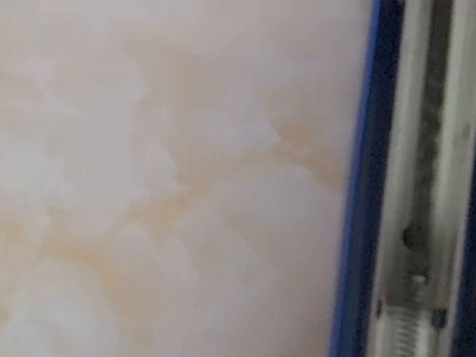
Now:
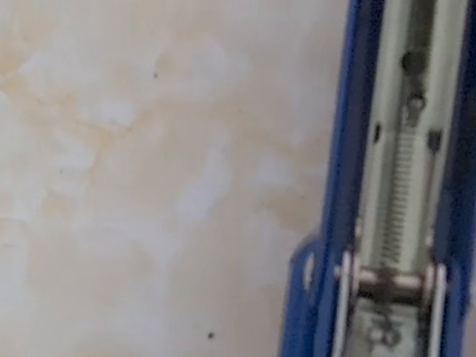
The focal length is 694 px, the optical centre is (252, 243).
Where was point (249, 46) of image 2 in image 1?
out of view
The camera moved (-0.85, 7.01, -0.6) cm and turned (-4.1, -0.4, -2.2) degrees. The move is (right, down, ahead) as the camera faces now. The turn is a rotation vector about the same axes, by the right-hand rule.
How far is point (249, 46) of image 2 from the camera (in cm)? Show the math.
Same point in image 1: out of view, so can't triangulate
Estimated depth: about 13.6 cm
